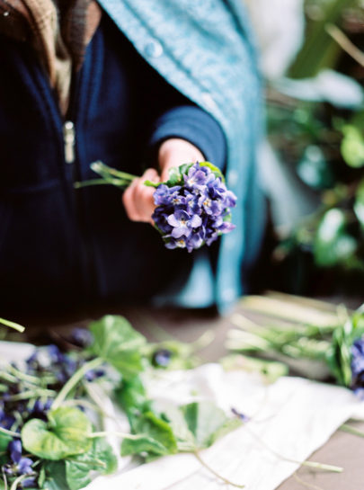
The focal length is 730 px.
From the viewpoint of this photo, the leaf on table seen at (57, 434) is 57 centimeters away.
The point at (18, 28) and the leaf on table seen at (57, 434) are 32 centimeters apart.
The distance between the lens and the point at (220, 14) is 65 centimeters.
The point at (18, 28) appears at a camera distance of 57 centimeters.
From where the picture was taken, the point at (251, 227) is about 81 centimeters away.
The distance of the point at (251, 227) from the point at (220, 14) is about 24 centimeters.
